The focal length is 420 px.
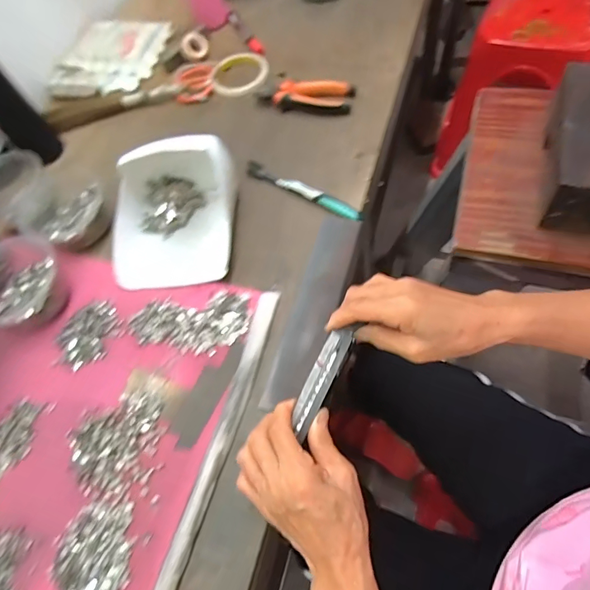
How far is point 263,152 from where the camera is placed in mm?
585

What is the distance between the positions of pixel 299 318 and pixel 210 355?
10.6 cm

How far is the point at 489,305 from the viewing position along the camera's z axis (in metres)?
0.344

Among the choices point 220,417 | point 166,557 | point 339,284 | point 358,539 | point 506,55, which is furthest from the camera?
point 506,55

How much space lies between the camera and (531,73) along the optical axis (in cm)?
104.9

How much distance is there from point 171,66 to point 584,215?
0.676m

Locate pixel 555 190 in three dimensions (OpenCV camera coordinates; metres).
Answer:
(0.288, -0.116, 0.461)

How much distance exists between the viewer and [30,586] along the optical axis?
383 millimetres

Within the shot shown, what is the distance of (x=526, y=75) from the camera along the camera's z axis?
1.056 m

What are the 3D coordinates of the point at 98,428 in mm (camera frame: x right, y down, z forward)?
(-206, 140, 437)

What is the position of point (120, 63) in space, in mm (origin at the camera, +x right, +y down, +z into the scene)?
(-310, -411, 739)

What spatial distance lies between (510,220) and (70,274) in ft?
1.851

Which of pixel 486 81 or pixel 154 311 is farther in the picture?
pixel 486 81

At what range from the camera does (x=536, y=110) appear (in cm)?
60.0

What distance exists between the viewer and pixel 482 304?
0.345 meters

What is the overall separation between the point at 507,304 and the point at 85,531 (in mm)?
433

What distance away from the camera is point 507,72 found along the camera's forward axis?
3.510ft

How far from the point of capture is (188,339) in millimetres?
471

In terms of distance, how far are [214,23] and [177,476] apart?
0.753 metres

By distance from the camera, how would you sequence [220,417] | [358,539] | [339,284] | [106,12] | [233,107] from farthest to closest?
[106,12] > [233,107] > [339,284] > [220,417] > [358,539]

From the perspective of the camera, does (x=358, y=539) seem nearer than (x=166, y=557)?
Yes

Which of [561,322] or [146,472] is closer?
[561,322]

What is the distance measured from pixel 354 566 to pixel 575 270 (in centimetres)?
41.4
